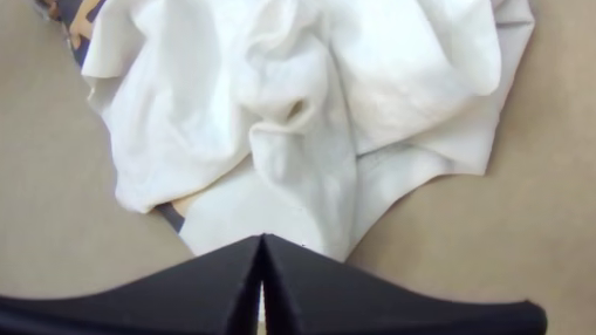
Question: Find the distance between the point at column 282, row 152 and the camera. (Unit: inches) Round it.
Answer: 8 in

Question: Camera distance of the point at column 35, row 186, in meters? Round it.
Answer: 0.32 m

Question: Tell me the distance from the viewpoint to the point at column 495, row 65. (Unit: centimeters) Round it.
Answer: 16 cm

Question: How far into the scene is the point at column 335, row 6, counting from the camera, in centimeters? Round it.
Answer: 19 cm

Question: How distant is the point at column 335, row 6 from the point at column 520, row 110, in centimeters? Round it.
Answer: 11 cm

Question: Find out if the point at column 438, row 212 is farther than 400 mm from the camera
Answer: nope

